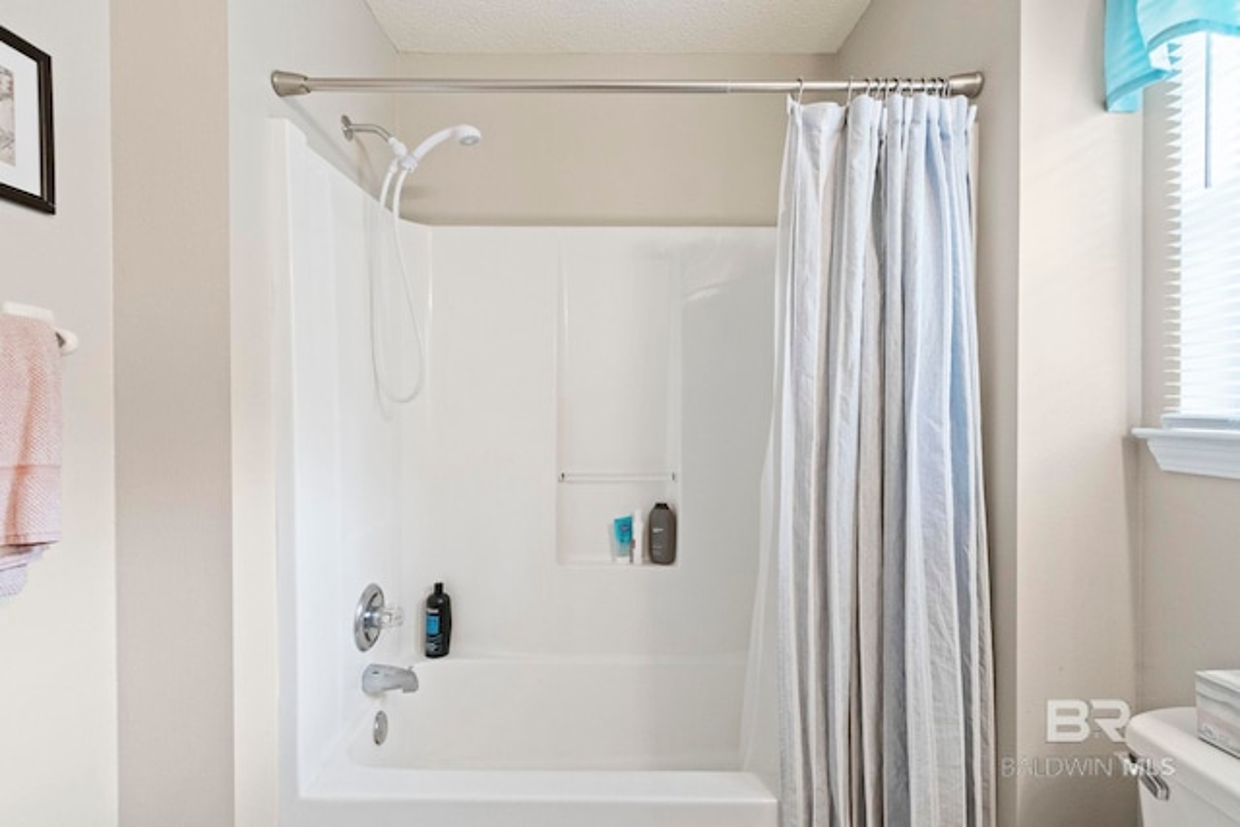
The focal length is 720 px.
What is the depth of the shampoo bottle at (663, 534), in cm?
236.7
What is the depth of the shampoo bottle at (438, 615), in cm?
231.8
